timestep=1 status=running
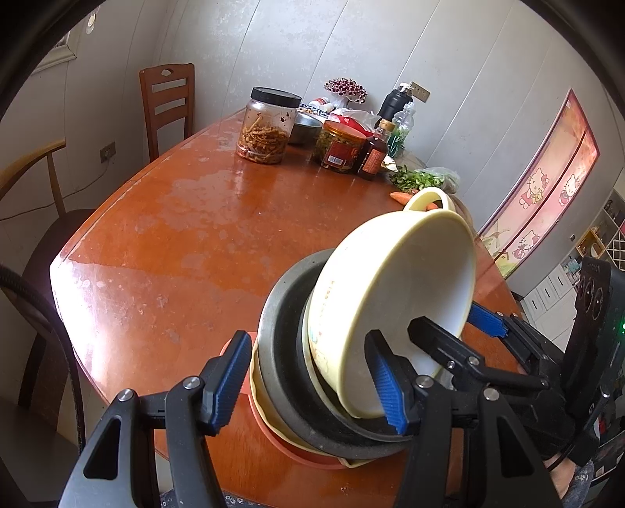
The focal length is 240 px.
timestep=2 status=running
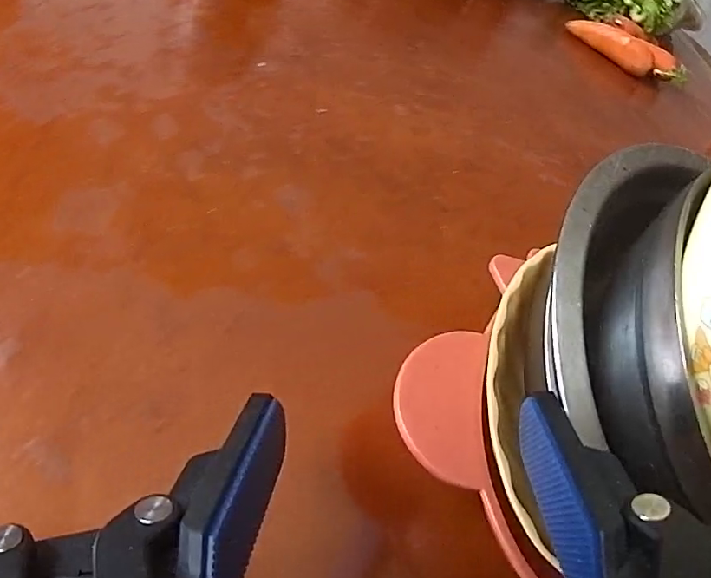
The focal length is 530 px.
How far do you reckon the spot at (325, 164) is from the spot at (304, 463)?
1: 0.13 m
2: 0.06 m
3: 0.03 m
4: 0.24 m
1

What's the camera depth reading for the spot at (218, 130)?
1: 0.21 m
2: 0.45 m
1

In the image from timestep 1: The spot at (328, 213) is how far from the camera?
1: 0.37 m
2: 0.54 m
1

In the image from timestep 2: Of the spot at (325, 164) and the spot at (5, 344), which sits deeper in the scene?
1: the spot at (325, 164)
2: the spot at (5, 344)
1

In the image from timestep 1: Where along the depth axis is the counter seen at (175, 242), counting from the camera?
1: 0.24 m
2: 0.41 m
1

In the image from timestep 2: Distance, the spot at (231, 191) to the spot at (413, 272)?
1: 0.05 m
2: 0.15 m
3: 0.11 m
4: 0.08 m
4

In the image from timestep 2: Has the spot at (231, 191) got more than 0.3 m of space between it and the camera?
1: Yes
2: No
2

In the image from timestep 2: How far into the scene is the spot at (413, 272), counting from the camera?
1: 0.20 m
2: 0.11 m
1

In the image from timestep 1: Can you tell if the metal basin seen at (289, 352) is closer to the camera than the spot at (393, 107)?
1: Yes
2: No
1

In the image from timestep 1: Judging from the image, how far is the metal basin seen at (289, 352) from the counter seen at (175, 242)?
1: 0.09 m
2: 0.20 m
2

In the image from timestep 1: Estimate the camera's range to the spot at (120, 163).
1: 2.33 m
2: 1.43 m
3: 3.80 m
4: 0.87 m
4

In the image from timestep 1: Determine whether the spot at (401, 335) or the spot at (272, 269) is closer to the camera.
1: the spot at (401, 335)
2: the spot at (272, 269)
1

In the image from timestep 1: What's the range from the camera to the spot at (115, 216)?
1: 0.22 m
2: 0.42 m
1

